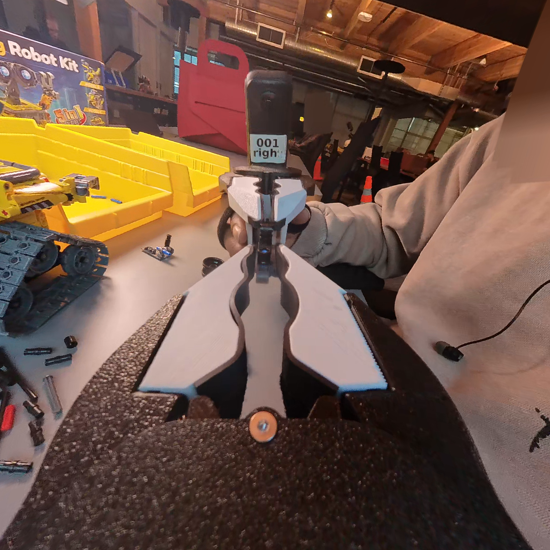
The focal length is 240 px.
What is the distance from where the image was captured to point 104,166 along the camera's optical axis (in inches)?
17.37

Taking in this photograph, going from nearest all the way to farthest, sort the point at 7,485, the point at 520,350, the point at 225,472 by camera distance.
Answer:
the point at 225,472
the point at 7,485
the point at 520,350

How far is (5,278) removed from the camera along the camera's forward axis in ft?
0.586

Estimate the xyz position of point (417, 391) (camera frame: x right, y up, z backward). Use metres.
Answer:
(0.037, -0.030, -0.064)

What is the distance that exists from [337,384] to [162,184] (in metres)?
0.472

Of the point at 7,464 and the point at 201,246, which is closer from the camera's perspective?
the point at 7,464

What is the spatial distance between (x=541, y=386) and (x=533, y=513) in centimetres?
7.5

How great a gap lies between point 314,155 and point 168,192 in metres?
3.064

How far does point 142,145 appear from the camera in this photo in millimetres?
623

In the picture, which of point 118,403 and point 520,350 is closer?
point 118,403

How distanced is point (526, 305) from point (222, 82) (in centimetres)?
106.1

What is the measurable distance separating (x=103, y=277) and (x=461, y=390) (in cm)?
38.0

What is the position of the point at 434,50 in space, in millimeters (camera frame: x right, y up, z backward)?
(3289, 4630, -5005)

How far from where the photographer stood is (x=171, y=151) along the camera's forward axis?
0.617m

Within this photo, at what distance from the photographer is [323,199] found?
4.198 ft

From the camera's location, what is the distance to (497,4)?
279.2 centimetres

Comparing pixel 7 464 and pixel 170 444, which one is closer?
pixel 170 444

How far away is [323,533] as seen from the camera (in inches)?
1.55

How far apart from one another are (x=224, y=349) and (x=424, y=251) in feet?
1.035

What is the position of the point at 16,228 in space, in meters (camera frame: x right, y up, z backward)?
(-0.209, 0.037, -0.191)

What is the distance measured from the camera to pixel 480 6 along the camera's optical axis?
2.825m

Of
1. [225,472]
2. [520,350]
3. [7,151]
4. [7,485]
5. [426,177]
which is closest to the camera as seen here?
[225,472]

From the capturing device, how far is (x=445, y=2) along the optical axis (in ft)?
9.343
